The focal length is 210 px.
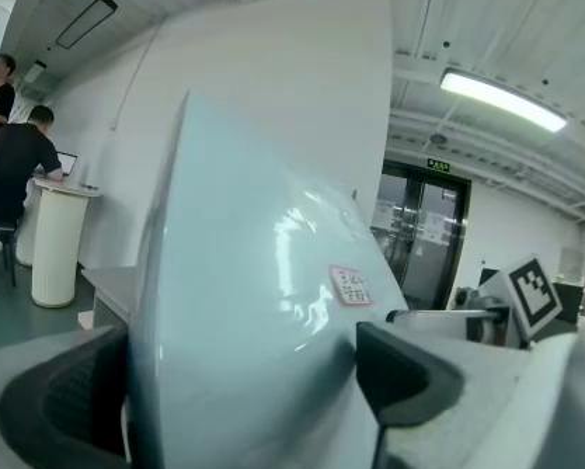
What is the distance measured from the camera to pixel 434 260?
3351 mm

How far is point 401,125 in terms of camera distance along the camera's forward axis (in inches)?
97.20

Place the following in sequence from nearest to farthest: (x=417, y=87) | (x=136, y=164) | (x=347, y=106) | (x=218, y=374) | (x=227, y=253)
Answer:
(x=218, y=374), (x=227, y=253), (x=347, y=106), (x=136, y=164), (x=417, y=87)

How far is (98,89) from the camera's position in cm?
136.3

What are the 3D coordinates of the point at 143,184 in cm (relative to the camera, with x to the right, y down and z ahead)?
(-94.3, -32.4, 112.5)

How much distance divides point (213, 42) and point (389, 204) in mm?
3333

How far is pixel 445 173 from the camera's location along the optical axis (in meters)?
2.90

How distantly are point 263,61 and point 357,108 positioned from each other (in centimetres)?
62.7

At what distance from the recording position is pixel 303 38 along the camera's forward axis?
971mm

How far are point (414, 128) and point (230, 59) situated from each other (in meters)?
2.44

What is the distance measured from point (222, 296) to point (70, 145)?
2845 millimetres

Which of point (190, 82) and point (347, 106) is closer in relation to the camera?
point (347, 106)

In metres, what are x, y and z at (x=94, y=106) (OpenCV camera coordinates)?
(-1.934, -1.328, 1.350)

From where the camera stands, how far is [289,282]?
0.10 meters

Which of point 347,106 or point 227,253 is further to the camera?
point 347,106

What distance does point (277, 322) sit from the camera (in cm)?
8.2

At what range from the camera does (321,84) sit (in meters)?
0.94

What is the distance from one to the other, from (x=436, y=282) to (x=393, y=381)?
4.13 m

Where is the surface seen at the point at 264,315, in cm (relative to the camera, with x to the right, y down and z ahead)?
(-1.0, 3.1, 7.9)

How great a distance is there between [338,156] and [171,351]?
3.200 ft

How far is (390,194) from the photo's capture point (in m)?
3.52

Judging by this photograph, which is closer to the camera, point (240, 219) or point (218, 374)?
point (218, 374)

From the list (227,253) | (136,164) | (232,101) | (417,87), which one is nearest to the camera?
(227,253)
